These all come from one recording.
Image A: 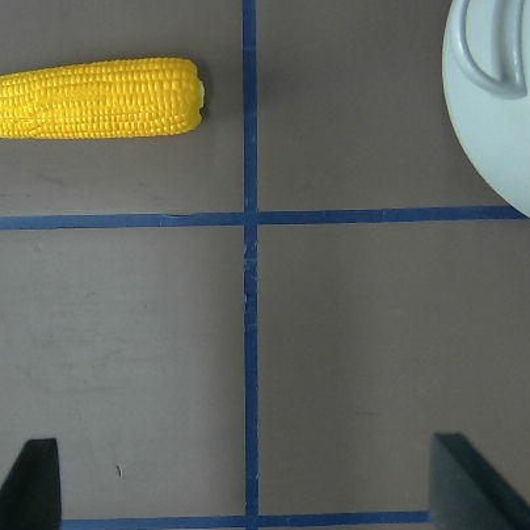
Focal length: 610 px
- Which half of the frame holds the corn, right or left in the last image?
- left
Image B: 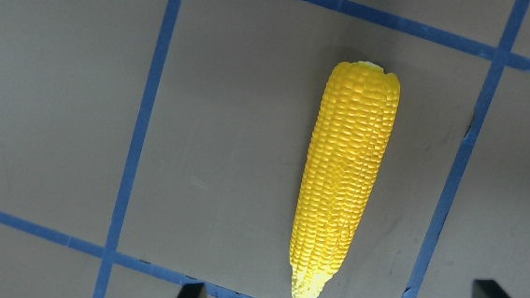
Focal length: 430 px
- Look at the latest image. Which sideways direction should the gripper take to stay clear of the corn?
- left
